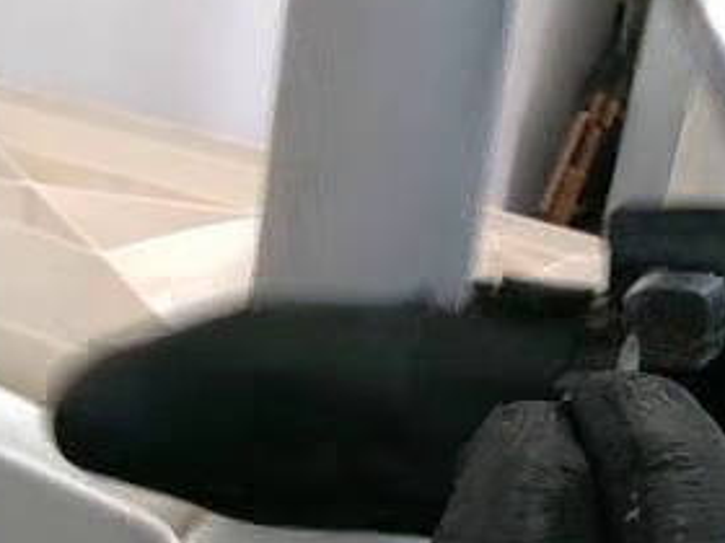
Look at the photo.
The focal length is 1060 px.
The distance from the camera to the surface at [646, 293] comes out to 138 mm.
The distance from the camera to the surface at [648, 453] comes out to 72 mm.
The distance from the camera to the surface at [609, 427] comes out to 78 mm.
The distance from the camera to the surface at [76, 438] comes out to 172 mm.
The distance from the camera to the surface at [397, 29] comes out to 186 mm.
